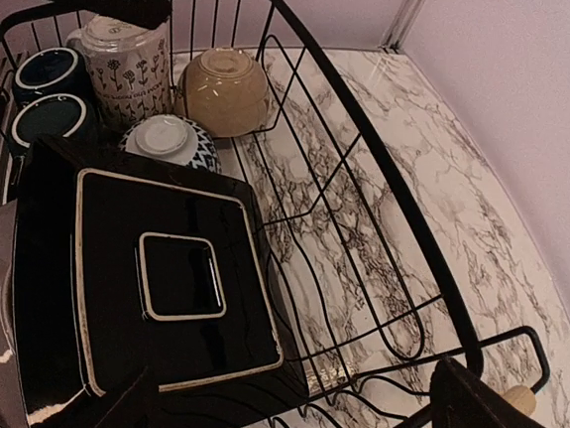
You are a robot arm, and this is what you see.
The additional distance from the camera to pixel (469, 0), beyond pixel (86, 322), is 32cm.
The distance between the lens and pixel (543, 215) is 44cm.
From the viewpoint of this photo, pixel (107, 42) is 26cm away.
